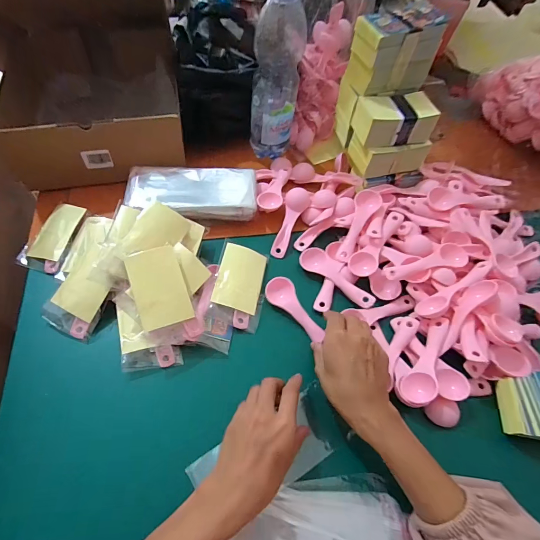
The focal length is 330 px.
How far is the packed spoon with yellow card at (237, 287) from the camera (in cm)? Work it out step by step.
Edges: (231, 242), (218, 332)
Physical span parallel to the image plane ≈ 12.1 cm
Apparent span = √((231 − 218)² + (332 − 242)²) = 91 px
Distance = focal length × physical span / apparent span = 330 × 12.1 / 91 = 43.9 cm
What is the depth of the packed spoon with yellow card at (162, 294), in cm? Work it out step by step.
Edges: (159, 247), (183, 325)
Physical span parallel to the image plane ≈ 9.7 cm
Apparent span = √((183 − 159)² + (325 − 247)²) = 82 px
Distance = focal length × physical span / apparent span = 330 × 9.7 / 82 = 39.0 cm
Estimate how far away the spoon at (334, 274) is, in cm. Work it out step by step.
Edges: (302, 252), (375, 301)
Physical span parallel to the image plane ≈ 12.0 cm
Apparent span = √((375 − 302)² + (301 − 252)²) = 88 px
Distance = focal length × physical span / apparent span = 330 × 12.0 / 88 = 45.0 cm
